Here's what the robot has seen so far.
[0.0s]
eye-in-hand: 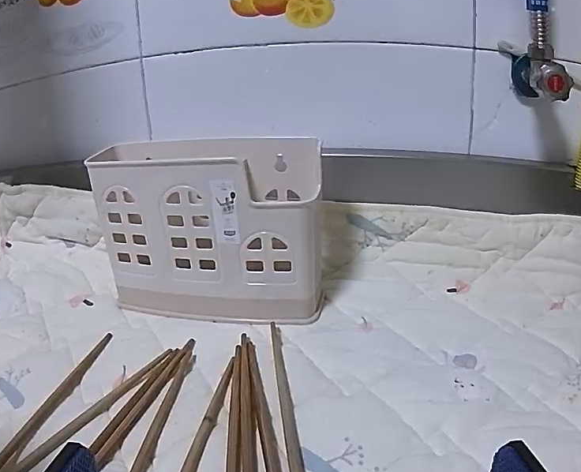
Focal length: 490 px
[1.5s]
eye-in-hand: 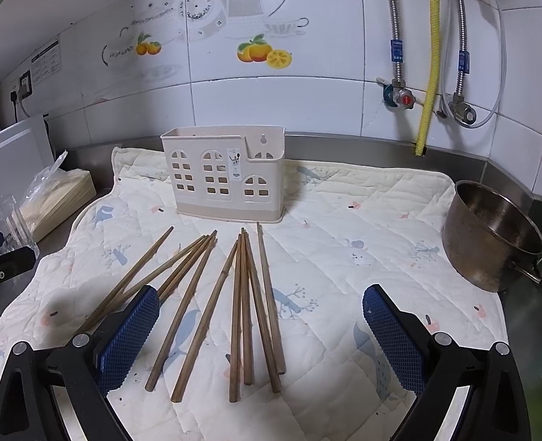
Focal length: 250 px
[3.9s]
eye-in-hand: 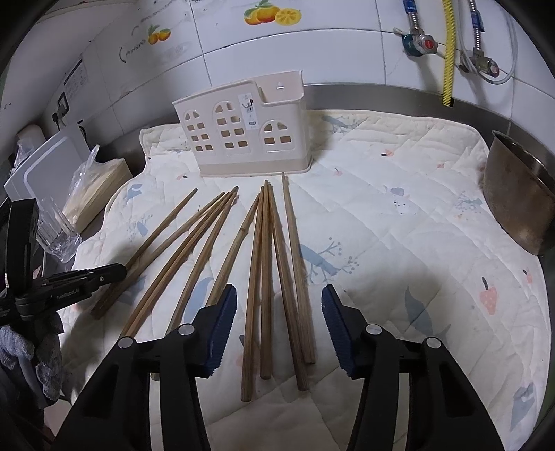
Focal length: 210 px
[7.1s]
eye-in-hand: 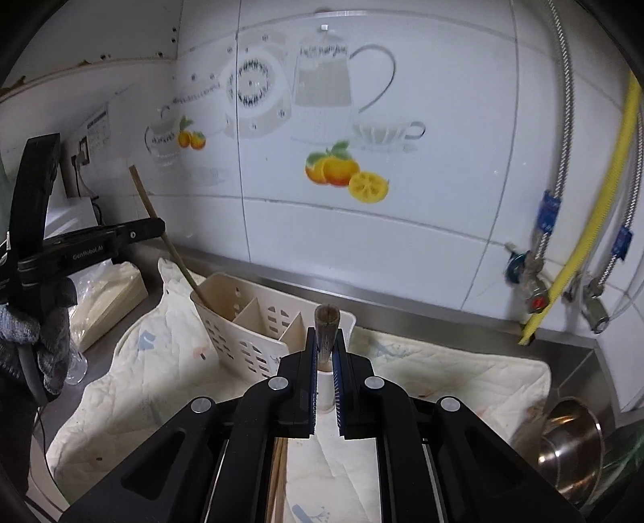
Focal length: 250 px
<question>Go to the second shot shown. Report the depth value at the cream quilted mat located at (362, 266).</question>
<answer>About 319 millimetres.</answer>
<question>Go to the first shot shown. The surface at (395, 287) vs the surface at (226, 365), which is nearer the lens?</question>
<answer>Going with the surface at (226, 365).</answer>
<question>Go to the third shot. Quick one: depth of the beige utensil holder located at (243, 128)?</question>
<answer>262 millimetres from the camera.</answer>
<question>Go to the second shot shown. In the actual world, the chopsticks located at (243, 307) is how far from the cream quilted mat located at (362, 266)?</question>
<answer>Roughly 165 millimetres in a straight line.</answer>
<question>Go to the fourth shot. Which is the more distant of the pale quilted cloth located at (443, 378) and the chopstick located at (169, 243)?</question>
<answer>Looks like the pale quilted cloth.</answer>
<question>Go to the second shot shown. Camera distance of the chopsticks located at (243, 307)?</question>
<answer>Estimated at 265 millimetres.</answer>
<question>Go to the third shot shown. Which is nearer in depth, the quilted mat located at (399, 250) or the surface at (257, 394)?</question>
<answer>It's the surface at (257, 394).</answer>
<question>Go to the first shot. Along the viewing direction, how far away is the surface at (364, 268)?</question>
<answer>It's 470 millimetres away.</answer>
